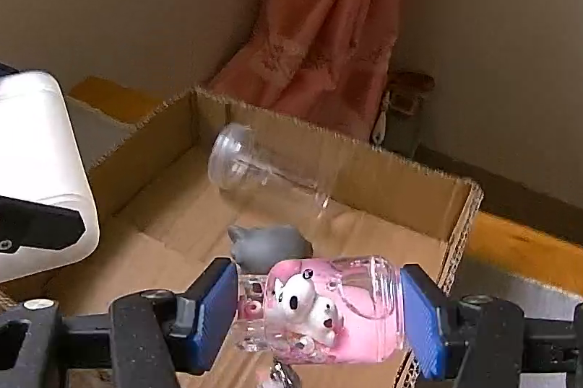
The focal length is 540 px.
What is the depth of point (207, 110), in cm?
44.3
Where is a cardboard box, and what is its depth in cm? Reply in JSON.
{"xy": [165, 218], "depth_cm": 39.9}
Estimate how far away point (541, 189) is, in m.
1.25
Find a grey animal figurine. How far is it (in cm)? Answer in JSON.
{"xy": [258, 247], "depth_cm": 33.8}
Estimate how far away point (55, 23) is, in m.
0.55
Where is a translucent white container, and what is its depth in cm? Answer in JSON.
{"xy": [5, 137], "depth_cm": 18.6}
